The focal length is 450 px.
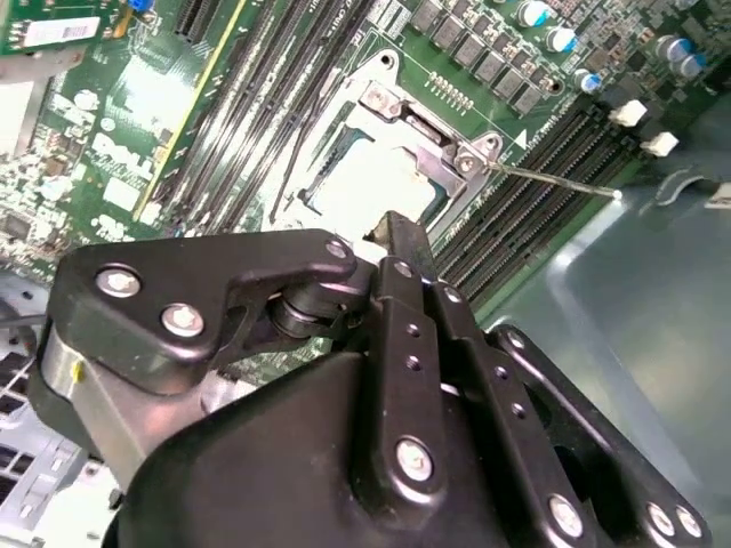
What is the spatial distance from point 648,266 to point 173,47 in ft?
0.677

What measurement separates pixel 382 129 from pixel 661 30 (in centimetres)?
11.4

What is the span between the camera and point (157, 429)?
0.068m

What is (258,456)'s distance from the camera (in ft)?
0.208

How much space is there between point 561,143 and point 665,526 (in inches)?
6.10

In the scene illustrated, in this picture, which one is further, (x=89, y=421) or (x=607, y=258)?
(x=607, y=258)

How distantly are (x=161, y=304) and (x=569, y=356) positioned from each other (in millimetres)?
167

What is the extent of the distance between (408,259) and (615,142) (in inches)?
4.60

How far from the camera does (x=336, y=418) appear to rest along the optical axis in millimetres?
76

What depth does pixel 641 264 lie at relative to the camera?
0.594ft

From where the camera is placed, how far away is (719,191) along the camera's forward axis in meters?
0.166

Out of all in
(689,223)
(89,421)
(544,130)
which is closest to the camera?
(89,421)

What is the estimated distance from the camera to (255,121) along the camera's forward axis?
18.8 cm

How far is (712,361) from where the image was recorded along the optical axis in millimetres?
140

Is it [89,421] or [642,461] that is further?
[642,461]

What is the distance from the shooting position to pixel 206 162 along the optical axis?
19.7 centimetres

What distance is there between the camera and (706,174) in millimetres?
174

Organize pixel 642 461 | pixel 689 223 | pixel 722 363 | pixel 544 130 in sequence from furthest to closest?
pixel 544 130
pixel 689 223
pixel 722 363
pixel 642 461

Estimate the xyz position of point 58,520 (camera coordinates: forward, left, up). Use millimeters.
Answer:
(203, 139, -113)

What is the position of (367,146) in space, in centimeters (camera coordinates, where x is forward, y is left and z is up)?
(19.0, -0.1, 5.2)

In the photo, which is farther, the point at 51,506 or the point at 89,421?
the point at 51,506

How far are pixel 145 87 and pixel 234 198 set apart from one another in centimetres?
5.7

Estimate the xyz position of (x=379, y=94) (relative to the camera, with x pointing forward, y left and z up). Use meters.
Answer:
(0.181, -0.006, 0.071)
